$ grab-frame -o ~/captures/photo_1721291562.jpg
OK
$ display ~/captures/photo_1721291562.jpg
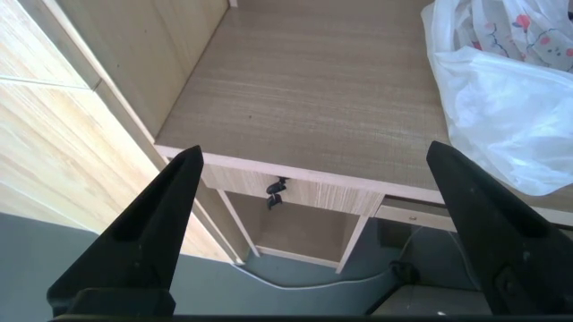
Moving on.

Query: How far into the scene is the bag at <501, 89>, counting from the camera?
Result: Around 12in.
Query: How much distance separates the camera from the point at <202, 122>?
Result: Around 16in.
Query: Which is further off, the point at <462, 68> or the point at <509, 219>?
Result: Looks like the point at <462, 68>.
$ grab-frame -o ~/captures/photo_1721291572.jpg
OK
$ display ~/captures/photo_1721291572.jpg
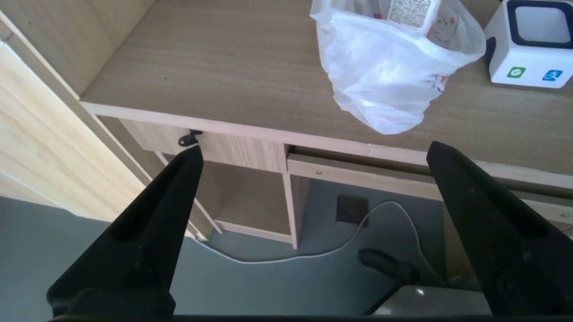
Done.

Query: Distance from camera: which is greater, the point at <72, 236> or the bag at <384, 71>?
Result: Probably the point at <72, 236>.
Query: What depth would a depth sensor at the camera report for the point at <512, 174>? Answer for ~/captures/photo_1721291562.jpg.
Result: Close to 13in.
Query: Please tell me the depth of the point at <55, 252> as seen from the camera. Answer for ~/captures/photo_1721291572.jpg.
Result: Looks like 43in.
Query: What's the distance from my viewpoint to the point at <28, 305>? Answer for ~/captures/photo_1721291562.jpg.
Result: Roughly 39in.
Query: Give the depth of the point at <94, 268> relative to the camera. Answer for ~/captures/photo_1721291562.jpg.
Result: It's roughly 3in from the lens.
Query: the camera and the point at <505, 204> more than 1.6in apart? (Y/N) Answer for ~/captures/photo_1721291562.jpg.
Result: Y
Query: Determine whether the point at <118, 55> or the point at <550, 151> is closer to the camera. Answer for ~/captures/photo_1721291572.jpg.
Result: Should be the point at <550, 151>.
